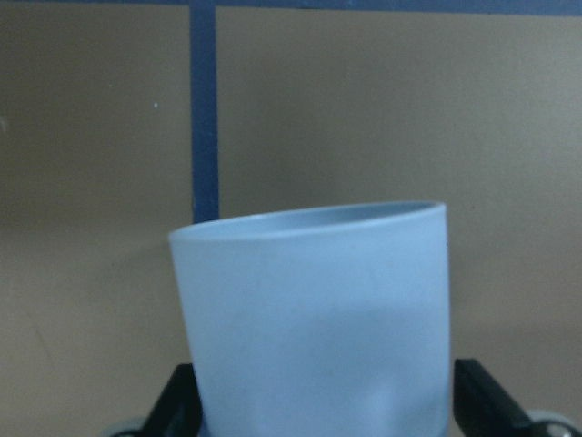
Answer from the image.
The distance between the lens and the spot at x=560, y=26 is 7.0 in.
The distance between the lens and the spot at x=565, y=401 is 7.0 in.
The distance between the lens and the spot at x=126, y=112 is 6.3 in.
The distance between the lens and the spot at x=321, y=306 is 4.5 in.
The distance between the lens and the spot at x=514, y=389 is 6.9 in.
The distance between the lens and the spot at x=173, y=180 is 6.3 in.
